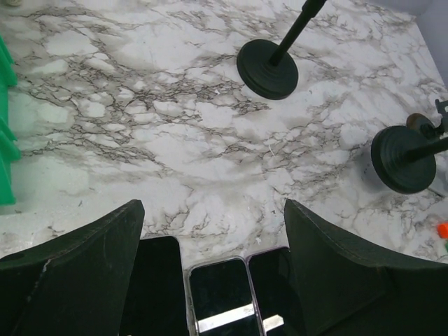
Could you estimate how far the phone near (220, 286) is from the gripper's fingertips in each direction? Please give signed x, y, z in metres, where the axes are x right, y down, z forward.
Answer: [0.000, 0.112, 0.161]
